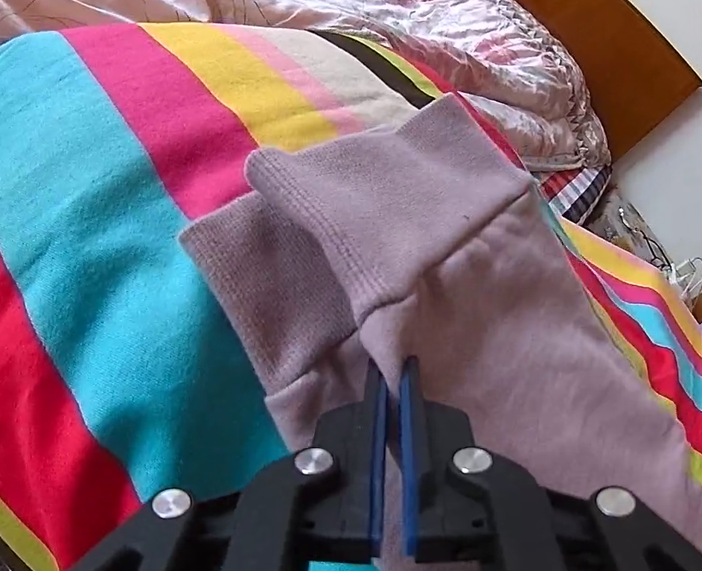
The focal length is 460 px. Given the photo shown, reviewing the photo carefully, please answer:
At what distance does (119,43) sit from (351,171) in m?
0.140

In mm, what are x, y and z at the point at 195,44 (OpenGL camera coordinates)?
(-84, 123, -207)

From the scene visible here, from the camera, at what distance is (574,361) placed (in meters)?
0.193

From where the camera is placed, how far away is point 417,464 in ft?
0.261

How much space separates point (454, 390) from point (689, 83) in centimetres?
153.9

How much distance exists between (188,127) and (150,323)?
0.082 metres

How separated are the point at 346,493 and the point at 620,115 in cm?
159.7

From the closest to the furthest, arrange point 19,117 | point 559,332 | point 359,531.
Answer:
point 359,531, point 19,117, point 559,332

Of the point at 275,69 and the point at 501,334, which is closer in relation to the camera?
the point at 501,334

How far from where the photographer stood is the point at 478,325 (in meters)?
0.167

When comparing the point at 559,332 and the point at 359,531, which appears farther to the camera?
the point at 559,332

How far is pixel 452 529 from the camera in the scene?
2.58 inches

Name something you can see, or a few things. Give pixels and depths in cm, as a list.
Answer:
- ribbed cuffs [367, 215]: 15.9 cm

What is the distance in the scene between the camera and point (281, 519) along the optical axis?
0.065m

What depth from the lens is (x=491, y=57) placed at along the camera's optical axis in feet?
3.339

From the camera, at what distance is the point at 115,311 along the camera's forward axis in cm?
13.3

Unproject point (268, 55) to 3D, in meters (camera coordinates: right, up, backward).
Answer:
(-0.048, 0.125, -0.228)

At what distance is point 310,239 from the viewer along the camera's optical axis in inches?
6.19
